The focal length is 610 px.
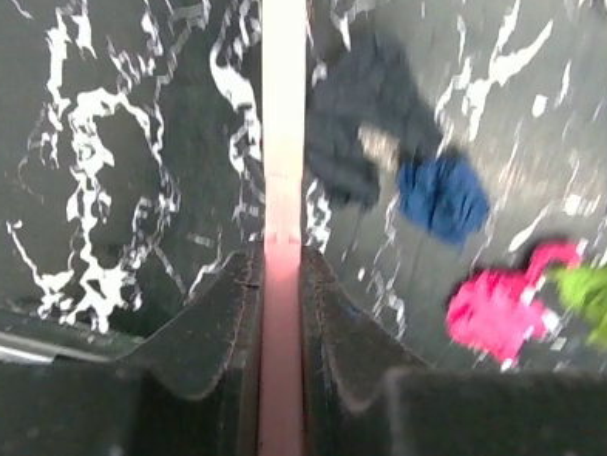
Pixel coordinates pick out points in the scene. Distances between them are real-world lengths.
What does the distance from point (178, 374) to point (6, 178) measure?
0.33 meters

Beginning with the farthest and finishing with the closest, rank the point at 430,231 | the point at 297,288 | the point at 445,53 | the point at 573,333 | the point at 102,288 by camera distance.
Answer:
the point at 102,288 > the point at 573,333 > the point at 430,231 > the point at 445,53 > the point at 297,288

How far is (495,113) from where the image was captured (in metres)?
0.31

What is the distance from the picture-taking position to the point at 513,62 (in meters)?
0.30

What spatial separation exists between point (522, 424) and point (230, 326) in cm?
6.5

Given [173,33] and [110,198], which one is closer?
[173,33]

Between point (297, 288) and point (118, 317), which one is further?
point (118, 317)

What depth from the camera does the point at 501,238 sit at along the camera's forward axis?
1.105 ft

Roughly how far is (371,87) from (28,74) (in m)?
0.19

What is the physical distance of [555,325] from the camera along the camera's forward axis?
352 millimetres

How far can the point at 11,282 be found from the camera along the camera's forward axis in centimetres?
39.0

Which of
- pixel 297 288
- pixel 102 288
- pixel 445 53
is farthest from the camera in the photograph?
pixel 102 288

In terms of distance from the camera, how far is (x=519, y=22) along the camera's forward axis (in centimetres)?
29.1

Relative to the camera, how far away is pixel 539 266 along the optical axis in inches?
12.99

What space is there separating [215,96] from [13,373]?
0.991 ft

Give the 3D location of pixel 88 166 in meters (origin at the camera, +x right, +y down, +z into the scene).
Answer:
(-0.126, -0.036, 0.350)

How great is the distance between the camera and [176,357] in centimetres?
8.1

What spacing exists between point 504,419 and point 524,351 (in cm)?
35.5

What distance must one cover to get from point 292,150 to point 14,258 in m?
0.31

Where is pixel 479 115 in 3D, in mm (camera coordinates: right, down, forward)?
(91, -58, 311)

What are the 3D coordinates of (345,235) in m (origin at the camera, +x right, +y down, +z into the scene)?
(0.024, 0.004, 0.347)

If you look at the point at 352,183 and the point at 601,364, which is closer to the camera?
the point at 352,183

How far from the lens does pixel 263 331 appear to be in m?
0.12
